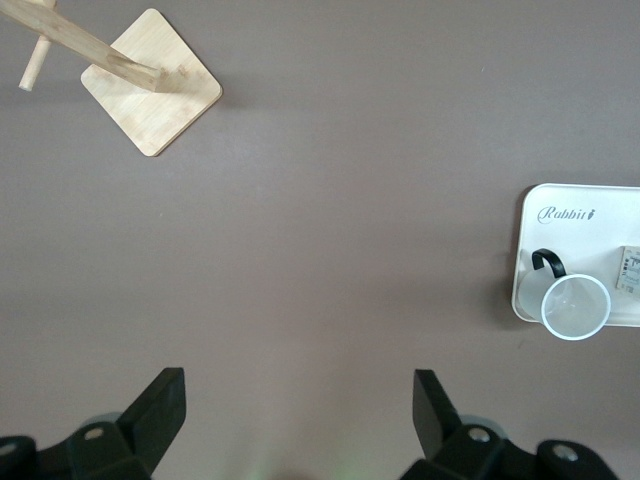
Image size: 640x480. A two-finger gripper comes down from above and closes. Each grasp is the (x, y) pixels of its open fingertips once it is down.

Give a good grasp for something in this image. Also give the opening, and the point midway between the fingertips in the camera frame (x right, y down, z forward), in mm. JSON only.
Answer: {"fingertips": [[563, 289], [570, 254]], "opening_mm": 52, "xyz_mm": [352, 41, 554]}

